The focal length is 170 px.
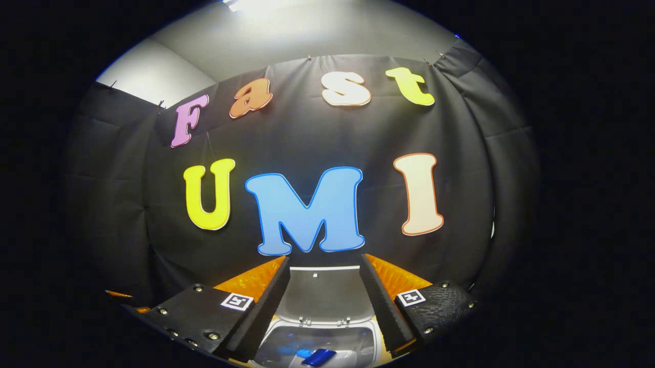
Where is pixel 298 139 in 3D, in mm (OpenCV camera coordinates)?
(-81, -173, 500)

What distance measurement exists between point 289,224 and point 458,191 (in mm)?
616

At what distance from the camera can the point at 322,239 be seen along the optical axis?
18.36 inches

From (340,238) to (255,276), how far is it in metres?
0.39

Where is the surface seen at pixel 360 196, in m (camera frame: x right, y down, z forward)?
(0.108, 0.028, 0.478)

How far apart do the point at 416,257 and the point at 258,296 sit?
0.57m

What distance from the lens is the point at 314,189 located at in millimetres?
483

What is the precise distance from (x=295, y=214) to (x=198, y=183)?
0.42 m

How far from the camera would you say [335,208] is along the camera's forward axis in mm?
472

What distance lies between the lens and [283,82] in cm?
53.4

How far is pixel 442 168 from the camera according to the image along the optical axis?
47.7cm

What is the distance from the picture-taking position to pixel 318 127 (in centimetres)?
50.2

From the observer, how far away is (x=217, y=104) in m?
0.55

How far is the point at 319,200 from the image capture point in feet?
1.56
